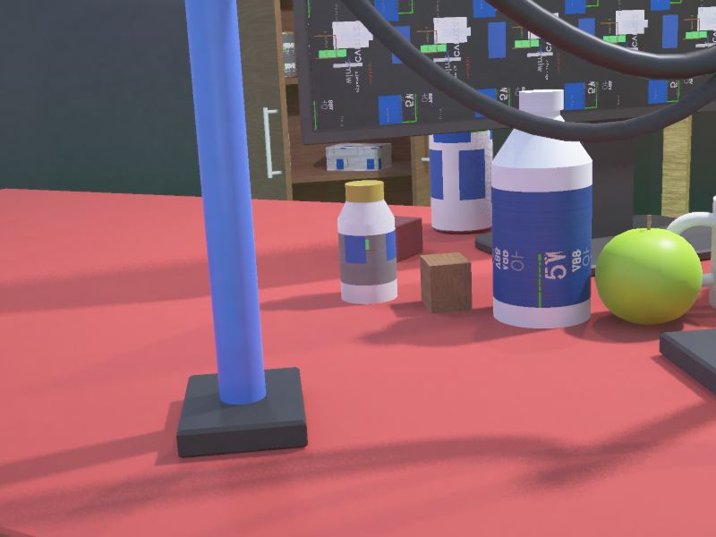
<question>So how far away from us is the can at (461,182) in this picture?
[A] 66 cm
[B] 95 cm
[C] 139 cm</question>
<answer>[B]</answer>
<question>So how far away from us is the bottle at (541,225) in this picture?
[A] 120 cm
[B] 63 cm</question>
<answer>[B]</answer>
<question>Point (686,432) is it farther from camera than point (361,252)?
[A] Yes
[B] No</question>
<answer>[B]</answer>
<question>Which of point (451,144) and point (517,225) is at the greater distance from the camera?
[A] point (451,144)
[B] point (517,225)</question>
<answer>[A]</answer>
